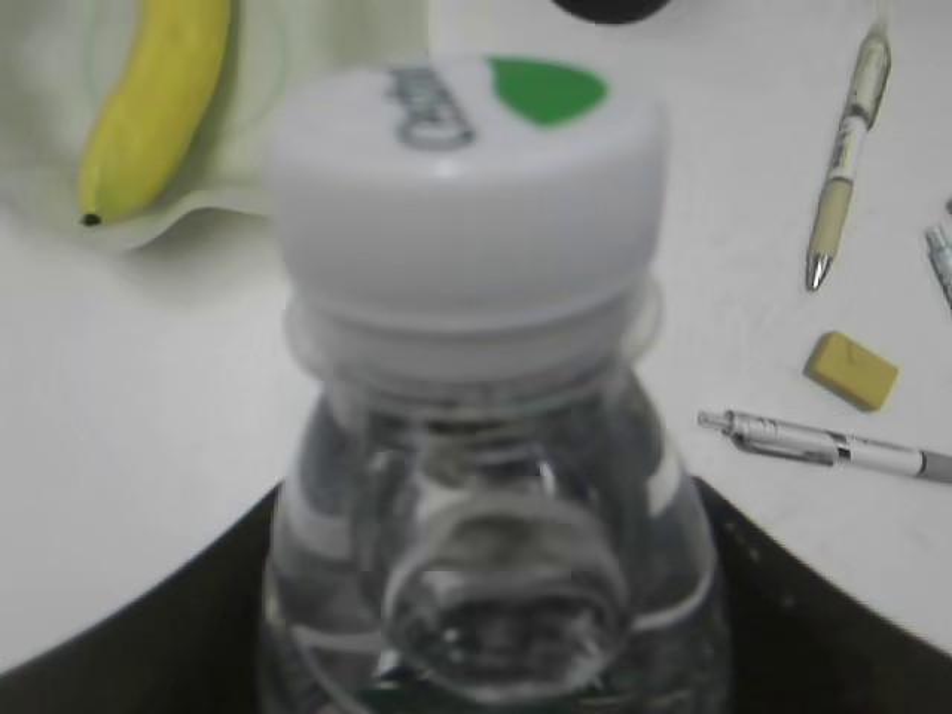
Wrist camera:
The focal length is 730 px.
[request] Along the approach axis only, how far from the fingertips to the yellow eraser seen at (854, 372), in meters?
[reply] Roughly 0.190 m.
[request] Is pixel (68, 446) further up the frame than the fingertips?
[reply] Yes.
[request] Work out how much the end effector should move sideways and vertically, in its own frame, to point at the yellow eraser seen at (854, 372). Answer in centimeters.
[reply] You'd move 15.8 cm to the right and 5.4 cm down.
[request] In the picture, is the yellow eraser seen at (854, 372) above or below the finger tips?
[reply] The yellow eraser seen at (854, 372) appears above the finger tips in the picture.
